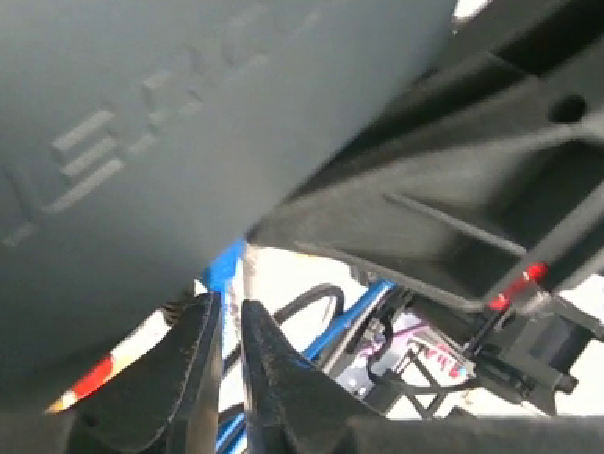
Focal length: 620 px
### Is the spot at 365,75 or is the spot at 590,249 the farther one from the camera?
It would be the spot at 590,249.

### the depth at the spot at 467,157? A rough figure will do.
16cm.

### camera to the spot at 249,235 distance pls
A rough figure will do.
Roughly 16cm from the viewpoint.

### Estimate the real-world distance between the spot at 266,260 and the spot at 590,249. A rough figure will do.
approx 11cm

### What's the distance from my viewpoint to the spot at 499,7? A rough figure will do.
The camera is 18cm from the spot at 499,7.

